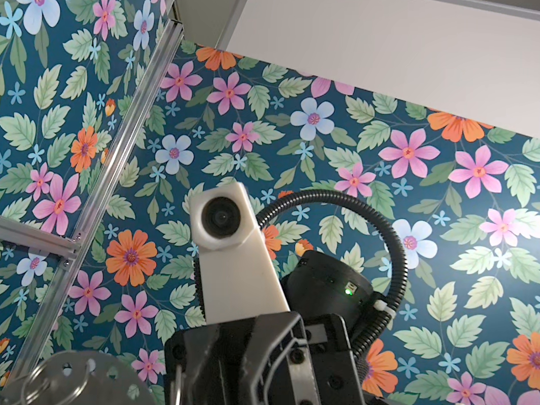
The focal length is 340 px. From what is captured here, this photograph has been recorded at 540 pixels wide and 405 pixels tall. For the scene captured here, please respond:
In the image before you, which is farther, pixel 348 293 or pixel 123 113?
pixel 123 113

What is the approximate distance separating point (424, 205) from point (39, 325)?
824 millimetres

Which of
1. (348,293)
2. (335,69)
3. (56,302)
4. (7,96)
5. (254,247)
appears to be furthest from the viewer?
(335,69)

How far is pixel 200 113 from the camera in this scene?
797 mm

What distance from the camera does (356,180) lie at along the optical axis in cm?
77.7

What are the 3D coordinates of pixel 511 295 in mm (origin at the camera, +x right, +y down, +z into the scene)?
(412, 164, 739)

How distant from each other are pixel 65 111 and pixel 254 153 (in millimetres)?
392

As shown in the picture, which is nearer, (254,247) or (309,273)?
(254,247)

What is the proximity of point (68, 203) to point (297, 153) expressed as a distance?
0.49 metres

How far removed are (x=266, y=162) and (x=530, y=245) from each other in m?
0.49

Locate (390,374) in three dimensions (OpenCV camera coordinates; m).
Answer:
(0.213, 0.301, 0.688)

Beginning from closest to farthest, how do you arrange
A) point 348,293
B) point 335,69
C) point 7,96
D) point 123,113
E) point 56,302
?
point 348,293 → point 7,96 → point 56,302 → point 123,113 → point 335,69

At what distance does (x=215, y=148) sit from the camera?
2.550 feet

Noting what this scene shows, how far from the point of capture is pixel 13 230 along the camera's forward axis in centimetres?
45.8

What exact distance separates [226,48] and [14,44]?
56.0 cm

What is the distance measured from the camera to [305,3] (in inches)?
36.83

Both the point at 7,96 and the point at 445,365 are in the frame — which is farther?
the point at 445,365

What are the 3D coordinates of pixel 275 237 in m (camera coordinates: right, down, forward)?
(0.004, 0.070, 0.735)

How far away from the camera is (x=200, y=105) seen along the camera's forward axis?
80.2cm

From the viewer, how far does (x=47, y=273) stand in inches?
24.46

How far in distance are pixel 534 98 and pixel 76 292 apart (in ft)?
3.26

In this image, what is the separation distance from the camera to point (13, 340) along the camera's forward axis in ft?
1.86

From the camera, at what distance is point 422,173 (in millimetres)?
788
